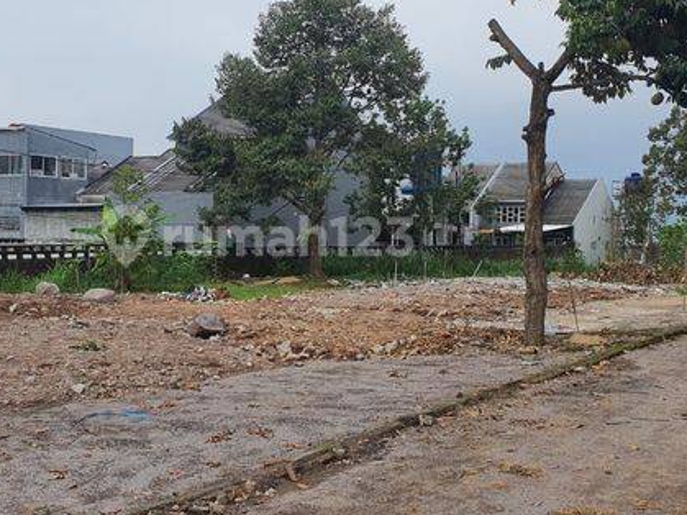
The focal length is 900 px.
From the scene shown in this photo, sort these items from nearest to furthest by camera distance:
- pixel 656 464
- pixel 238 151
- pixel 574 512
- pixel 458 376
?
pixel 574 512, pixel 656 464, pixel 458 376, pixel 238 151

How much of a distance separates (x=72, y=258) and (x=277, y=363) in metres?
12.4

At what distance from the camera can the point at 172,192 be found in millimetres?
32162

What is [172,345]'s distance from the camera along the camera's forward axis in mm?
9518

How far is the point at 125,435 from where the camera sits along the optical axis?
5840 mm

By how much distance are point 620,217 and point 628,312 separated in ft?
70.6

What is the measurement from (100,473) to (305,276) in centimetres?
2289

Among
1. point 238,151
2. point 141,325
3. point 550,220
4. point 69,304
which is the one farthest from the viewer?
point 550,220

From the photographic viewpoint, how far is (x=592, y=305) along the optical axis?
17252 mm

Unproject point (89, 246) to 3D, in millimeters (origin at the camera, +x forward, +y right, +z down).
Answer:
(21563, -6238, -257)

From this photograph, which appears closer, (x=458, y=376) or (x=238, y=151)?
(x=458, y=376)

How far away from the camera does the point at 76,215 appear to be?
3532cm

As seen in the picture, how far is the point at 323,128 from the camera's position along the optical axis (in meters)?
26.7

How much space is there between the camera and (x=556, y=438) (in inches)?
240

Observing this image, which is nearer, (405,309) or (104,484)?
(104,484)

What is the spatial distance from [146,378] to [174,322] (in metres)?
3.37

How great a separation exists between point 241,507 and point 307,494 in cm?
39

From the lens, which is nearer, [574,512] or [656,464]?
[574,512]

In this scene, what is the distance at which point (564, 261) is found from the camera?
3114 cm

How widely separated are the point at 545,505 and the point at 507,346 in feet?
21.2

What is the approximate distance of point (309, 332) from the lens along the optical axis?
11.0m

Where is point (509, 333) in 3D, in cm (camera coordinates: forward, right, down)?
(1193, 213, 99)

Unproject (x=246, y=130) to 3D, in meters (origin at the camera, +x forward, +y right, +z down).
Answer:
(28.98, -3.15, -4.14)
